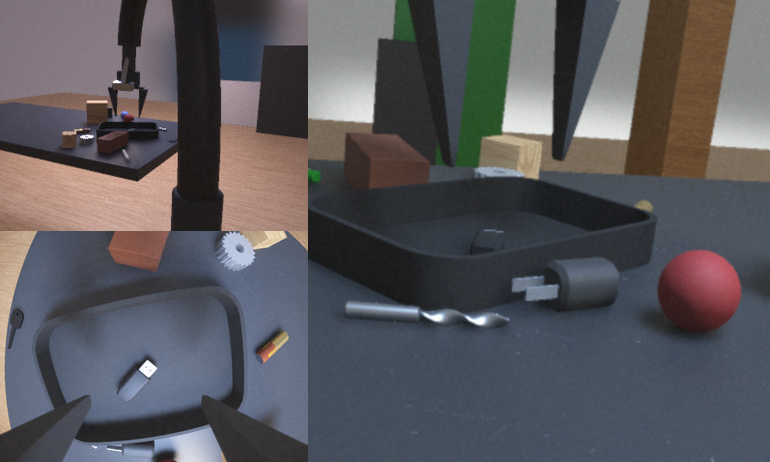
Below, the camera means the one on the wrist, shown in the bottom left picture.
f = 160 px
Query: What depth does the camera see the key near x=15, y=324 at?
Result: About 5.3 in.
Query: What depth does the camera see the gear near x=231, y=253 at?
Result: About 4.7 in.
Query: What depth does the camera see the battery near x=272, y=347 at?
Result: About 5.6 in.
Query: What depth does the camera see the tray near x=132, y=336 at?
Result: About 5.7 in.
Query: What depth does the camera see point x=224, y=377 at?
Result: About 6.1 in.
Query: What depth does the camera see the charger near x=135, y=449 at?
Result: About 5.6 in.
